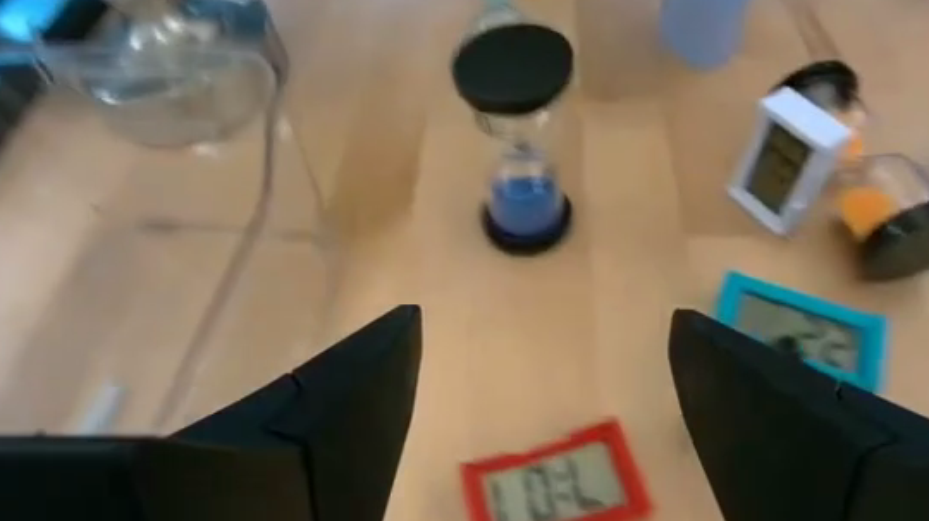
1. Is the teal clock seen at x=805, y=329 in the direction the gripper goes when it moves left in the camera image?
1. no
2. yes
1.
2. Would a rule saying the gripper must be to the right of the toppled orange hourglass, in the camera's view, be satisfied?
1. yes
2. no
2.
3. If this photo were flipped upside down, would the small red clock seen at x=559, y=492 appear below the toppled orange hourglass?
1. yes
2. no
2.
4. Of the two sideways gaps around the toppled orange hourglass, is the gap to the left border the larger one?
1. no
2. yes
2.
